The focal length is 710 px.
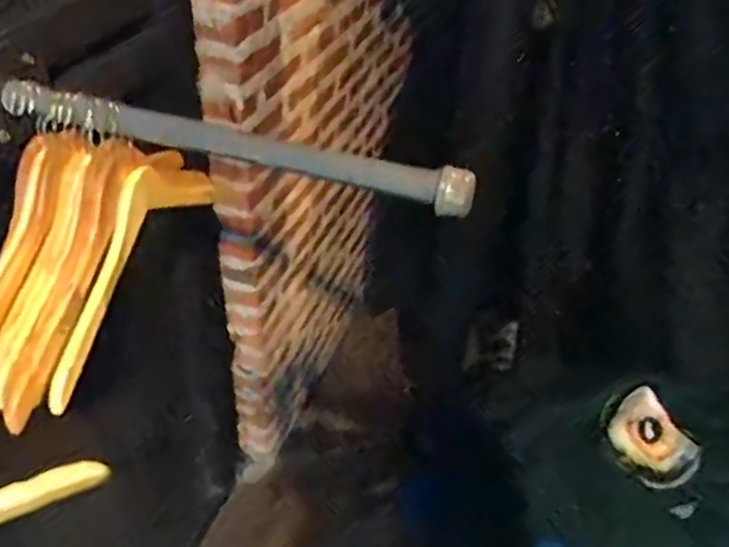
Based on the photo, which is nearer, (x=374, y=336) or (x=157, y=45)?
(x=157, y=45)

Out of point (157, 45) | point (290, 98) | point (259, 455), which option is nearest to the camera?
point (157, 45)

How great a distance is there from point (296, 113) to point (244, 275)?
34.6cm

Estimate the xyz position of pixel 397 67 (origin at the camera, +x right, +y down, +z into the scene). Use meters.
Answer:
(0.091, -0.574, 1.974)

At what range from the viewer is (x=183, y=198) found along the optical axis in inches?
33.93

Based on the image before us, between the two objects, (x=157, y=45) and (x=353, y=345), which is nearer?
(x=157, y=45)

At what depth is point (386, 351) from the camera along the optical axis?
2.078 m

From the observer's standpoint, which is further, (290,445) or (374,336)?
(374,336)

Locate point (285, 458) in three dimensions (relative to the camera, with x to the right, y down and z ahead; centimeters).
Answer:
(-20.2, 47.4, 181.9)

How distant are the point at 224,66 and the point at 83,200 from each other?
0.472 m

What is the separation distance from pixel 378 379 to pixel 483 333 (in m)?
0.330

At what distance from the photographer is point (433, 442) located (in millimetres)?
2093

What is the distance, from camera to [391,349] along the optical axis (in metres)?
2.084

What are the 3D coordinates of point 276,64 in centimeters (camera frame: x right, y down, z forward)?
(-15.6, -37.4, 125.5)

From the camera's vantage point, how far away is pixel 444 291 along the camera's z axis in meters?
2.041

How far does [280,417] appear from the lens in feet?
5.709

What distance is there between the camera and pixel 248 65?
45.89 inches

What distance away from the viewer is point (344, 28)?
5.060ft

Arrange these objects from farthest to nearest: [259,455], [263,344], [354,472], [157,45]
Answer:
[354,472], [259,455], [263,344], [157,45]

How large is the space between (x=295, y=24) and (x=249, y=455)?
1.026 meters

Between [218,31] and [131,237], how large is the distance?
1.626 feet

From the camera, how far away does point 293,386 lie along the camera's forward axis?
5.782ft

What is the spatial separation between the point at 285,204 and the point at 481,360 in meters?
0.834
